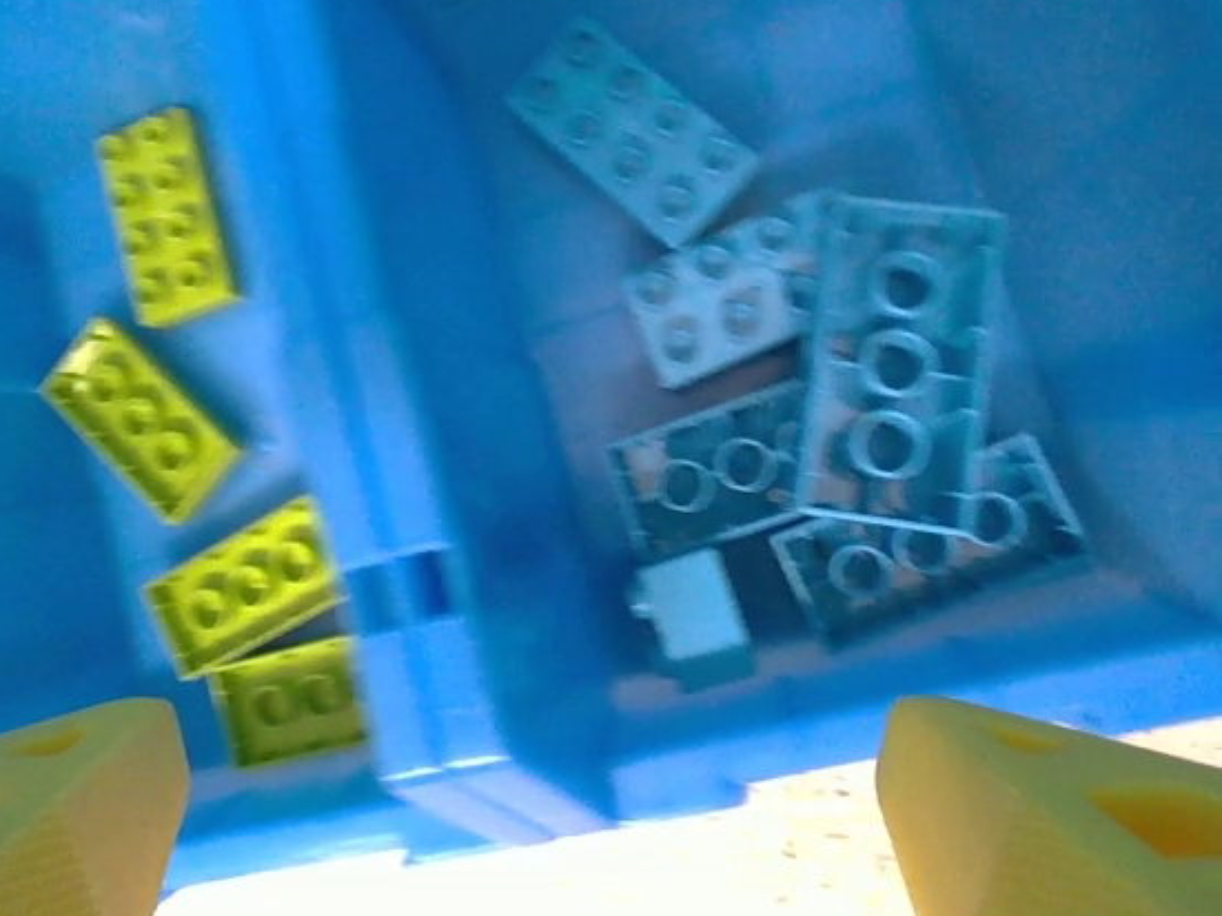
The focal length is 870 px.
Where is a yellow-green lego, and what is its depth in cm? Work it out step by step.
Location: (149, 160)
Endpoints: (139, 120), (190, 317)
Apparent size = √((190 − 139)² + (317 − 120)²) = 203 px
Actual size ≈ 6.6 cm
Depth = focal length × actual size / apparent size = 870 × 6.6 / 203 = 28.3 cm
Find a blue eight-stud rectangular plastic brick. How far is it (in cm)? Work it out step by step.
Location: (701, 477)
Endpoints: (701, 415), (741, 535)
Apparent size = √((741 − 701)² + (535 − 415)²) = 126 px
Actual size ≈ 3.3 cm
Depth = focal length × actual size / apparent size = 870 × 3.3 / 126 = 22.8 cm
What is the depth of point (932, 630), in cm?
20.2
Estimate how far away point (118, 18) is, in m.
0.233
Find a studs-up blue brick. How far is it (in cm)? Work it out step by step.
Location: (593, 100)
Endpoints: (592, 179), (672, 87)
Apparent size = √((672 − 592)² + (179 − 87)²) = 122 px
Actual size ≈ 3.2 cm
Depth = focal length × actual size / apparent size = 870 × 3.2 / 122 = 22.8 cm
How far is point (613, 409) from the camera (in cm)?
24.4
